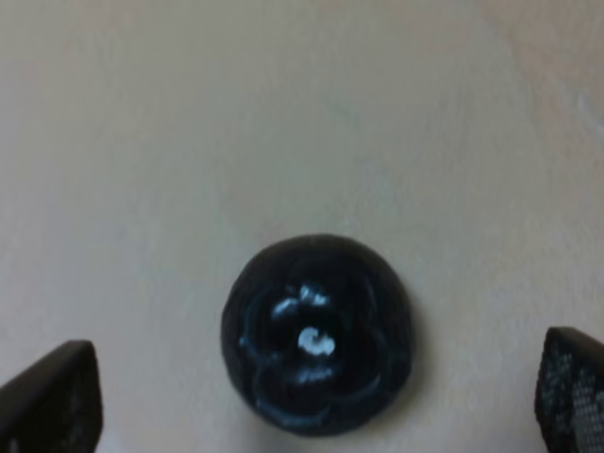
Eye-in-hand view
Which one's nearer, the spot at pixel (13, 26) or the ball at (318, 334)? -> ball at (318, 334)
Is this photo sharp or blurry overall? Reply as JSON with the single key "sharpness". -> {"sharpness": "blurry"}
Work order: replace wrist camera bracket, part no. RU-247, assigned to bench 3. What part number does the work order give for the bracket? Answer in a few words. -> Part no. RU-247
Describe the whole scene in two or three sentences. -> A shiny, dark round object rests on a pale beige surface, with bright reflections on its top. Dark gripper tips show at the lower left and lower right edges. The rest of the surface looks mostly bare.
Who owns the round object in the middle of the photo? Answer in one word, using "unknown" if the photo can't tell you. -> Unknown
